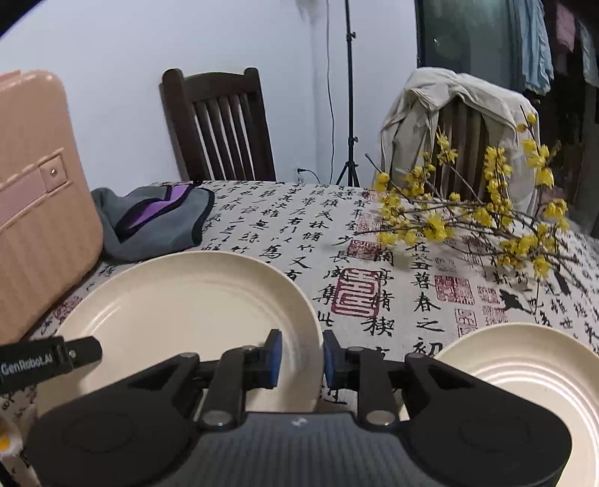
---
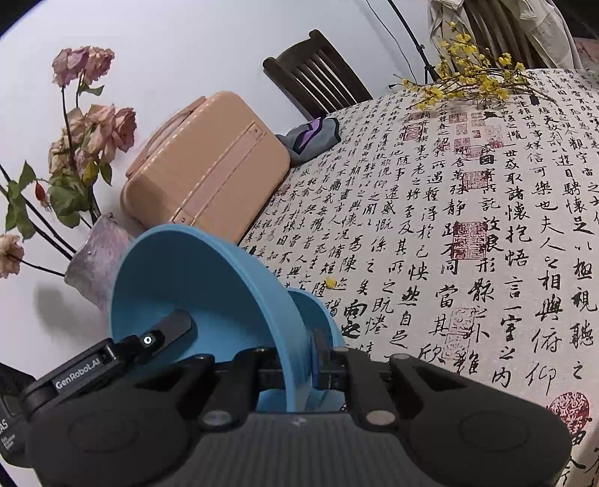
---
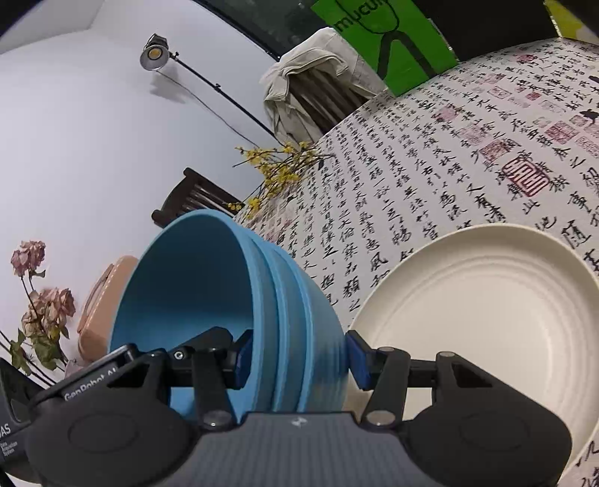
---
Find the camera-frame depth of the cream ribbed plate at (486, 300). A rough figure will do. 0.17 m
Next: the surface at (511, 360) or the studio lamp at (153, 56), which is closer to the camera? the surface at (511, 360)
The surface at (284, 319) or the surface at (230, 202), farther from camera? the surface at (230, 202)
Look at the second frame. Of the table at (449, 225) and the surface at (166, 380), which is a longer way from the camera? the table at (449, 225)
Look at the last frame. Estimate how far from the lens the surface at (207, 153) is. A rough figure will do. 1.49 m
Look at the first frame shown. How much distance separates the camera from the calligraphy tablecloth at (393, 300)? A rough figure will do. 0.21 m
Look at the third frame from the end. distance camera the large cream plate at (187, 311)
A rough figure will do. 0.19 m
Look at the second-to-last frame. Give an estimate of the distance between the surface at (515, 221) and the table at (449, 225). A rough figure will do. 0.08 m
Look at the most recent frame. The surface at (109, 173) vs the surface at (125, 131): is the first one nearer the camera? yes
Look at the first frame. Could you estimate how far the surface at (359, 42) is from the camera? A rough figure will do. 1.03 m
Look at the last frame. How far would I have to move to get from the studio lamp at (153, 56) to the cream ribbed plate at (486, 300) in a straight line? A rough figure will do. 1.93 m
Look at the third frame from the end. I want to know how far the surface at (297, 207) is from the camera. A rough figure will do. 0.35 m
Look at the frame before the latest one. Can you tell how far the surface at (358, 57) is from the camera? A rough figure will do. 1.09 m
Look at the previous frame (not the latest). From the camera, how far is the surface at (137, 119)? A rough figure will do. 0.49 m
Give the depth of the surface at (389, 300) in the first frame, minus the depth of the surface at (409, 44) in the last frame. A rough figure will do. -0.18 m
